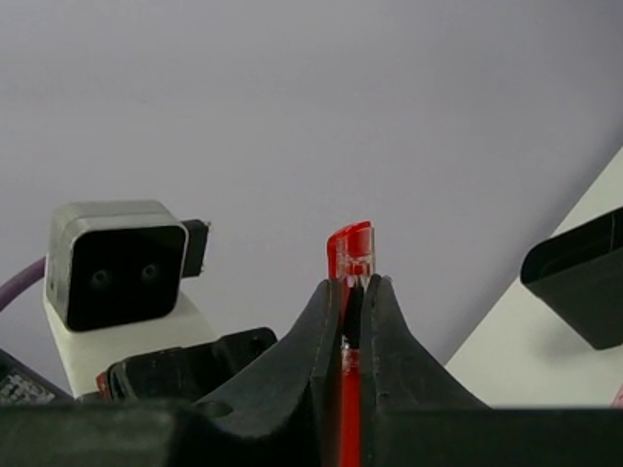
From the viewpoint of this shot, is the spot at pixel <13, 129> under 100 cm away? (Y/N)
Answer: Y
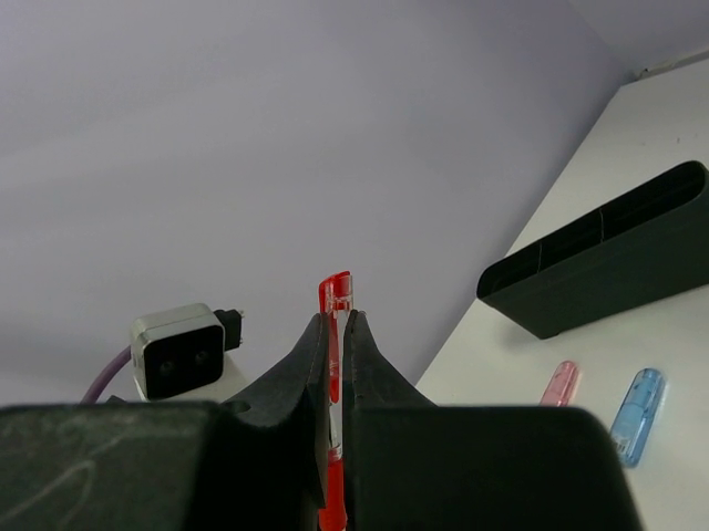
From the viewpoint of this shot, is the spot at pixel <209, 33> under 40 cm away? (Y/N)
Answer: N
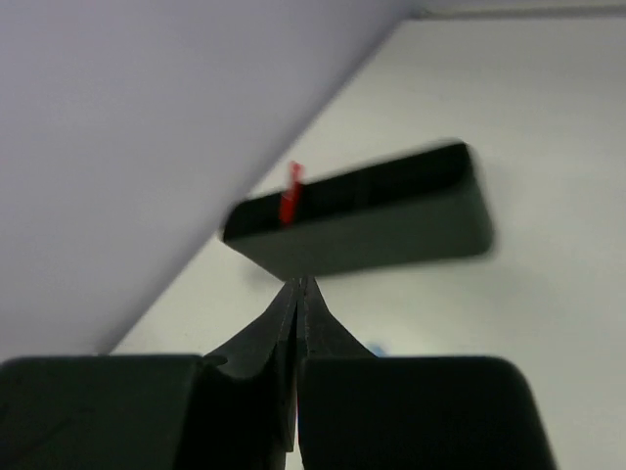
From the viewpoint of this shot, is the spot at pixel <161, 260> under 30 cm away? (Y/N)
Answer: N
